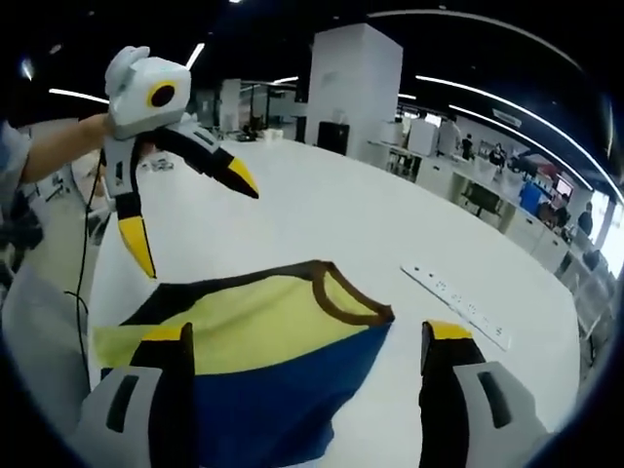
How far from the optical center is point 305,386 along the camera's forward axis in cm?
17.7

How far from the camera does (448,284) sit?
0.339m

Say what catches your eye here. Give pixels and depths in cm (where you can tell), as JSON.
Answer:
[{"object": "brown neck band", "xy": [346, 292]}, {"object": "long white power strip", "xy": [458, 304], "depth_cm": 29.4}, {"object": "white pillar", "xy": [357, 83], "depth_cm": 214.9}]

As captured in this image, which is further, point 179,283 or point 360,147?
point 360,147

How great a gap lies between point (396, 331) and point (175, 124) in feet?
1.238

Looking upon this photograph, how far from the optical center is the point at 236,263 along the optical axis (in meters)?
0.346

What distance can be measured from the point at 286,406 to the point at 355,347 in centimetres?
11.3

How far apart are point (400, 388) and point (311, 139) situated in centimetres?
342.0

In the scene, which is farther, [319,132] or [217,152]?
[319,132]

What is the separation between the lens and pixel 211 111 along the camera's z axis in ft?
16.585

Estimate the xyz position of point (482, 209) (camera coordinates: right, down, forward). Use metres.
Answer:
(2.399, -0.358, 2.089)

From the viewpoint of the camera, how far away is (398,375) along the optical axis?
198 millimetres

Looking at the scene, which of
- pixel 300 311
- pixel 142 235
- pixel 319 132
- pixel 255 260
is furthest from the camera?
pixel 319 132

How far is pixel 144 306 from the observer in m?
0.233

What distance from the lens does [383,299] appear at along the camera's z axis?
30.6cm

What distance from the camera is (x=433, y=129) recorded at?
174.1 cm

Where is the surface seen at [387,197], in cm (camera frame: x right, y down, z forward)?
(27.5, -13.1, 67.3)

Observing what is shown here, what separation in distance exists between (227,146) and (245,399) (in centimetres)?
140.0
